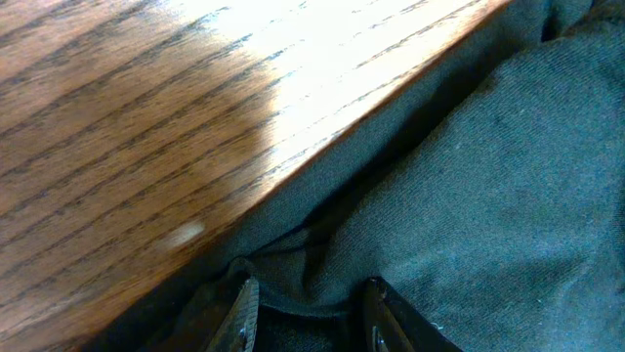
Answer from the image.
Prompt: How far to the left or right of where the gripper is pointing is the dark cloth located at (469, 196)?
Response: 2.1 inches right

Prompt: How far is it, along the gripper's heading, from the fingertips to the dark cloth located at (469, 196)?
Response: roughly 1.0 inches

